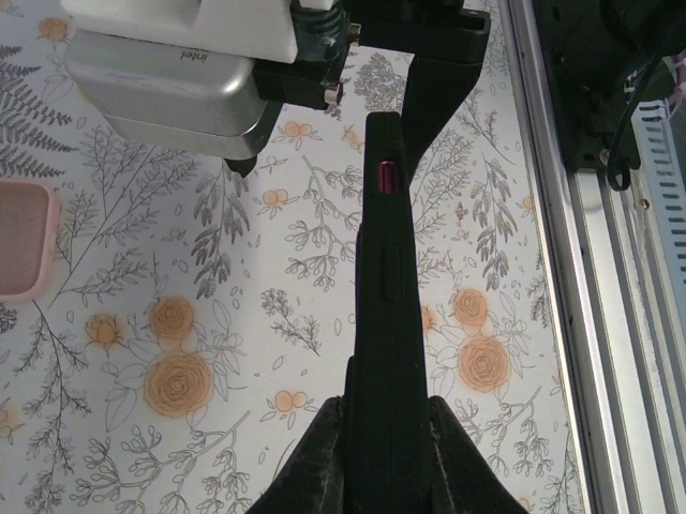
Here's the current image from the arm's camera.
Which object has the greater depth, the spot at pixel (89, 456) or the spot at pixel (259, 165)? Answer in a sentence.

Depth comparison of the spot at pixel (89, 456) and the spot at pixel (259, 165): the farther is the spot at pixel (259, 165).

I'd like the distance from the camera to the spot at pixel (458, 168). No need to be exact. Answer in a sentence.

The distance from the camera to the spot at pixel (458, 168) comes out to 36 cm.

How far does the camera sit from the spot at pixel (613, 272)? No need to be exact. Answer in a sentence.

The spot at pixel (613, 272) lies at roughly 36 cm from the camera.

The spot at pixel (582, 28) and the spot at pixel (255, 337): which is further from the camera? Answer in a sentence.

Between the spot at pixel (582, 28) and the spot at pixel (255, 337), the more distant from the lens is the spot at pixel (582, 28).

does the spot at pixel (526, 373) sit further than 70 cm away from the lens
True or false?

False.

